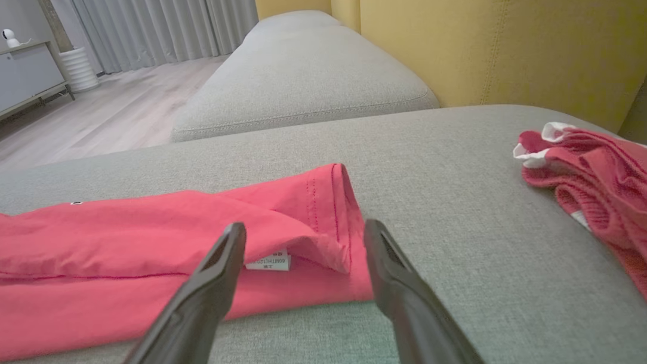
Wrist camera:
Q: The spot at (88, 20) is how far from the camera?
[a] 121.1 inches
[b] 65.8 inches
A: a
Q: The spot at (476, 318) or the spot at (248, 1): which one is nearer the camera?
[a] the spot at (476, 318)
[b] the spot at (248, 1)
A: a
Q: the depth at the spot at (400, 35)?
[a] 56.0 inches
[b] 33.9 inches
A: b
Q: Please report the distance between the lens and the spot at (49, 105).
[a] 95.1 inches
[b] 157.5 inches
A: a
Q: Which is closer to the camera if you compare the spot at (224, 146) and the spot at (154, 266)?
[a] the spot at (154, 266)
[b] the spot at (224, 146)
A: a
